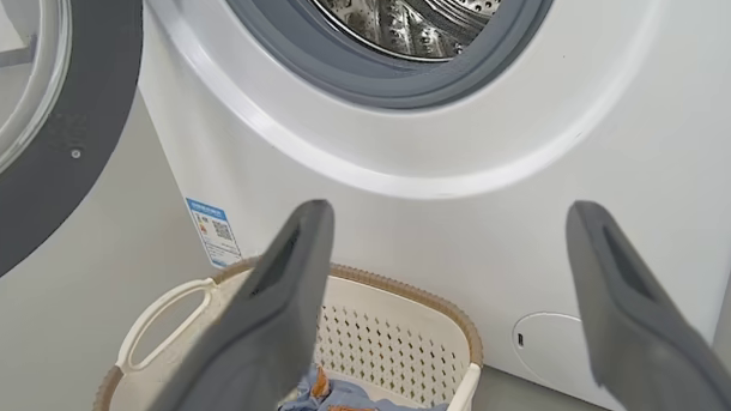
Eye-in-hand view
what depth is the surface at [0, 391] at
70 cm

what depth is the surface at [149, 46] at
58 cm

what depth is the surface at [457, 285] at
54 cm

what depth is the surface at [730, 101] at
31 cm

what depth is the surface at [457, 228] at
50 cm

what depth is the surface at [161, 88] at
62 cm

